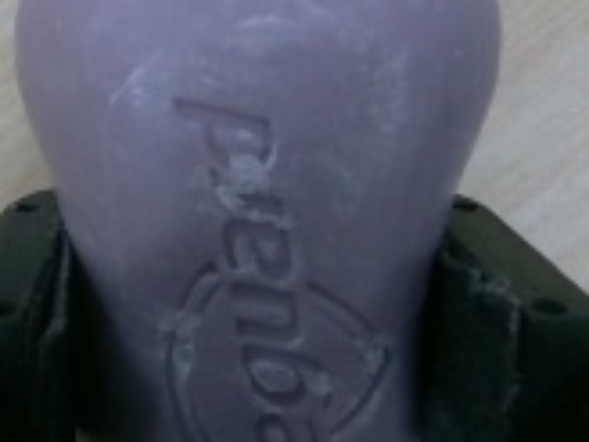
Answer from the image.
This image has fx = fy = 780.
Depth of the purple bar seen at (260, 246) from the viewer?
It's roughly 71 millimeters from the lens.
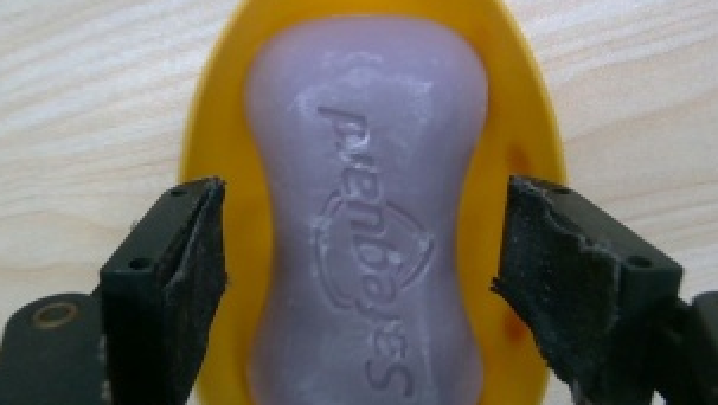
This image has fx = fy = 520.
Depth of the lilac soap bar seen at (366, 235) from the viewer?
It's roughly 88 millimeters from the lens.
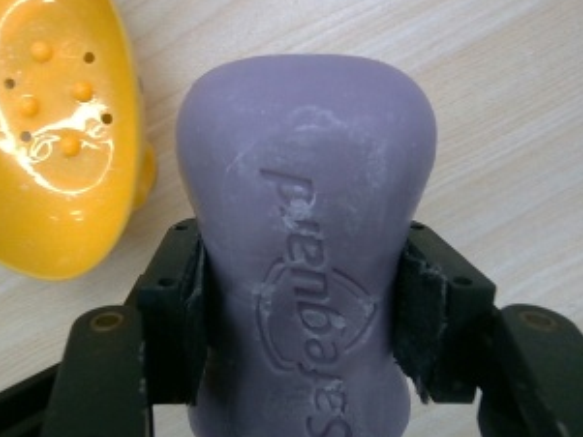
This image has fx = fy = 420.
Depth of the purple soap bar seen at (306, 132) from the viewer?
It's roughly 67 millimeters from the lens.
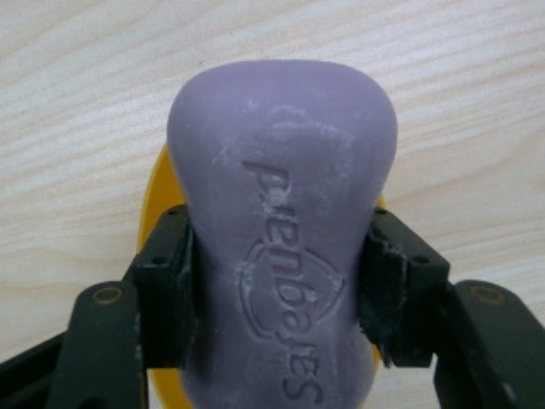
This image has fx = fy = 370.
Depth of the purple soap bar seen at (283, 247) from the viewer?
It's roughly 72 millimeters from the lens.
